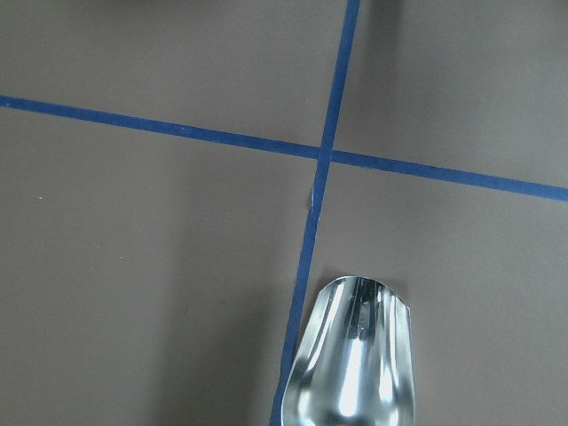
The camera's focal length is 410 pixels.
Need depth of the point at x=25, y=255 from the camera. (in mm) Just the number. 370
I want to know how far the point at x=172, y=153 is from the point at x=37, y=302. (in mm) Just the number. 183
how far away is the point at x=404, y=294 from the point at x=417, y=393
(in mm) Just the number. 84
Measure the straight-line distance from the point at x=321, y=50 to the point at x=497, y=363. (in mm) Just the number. 295
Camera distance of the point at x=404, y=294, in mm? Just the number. 340
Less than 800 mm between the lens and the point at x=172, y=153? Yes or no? Yes
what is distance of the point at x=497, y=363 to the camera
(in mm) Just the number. 332
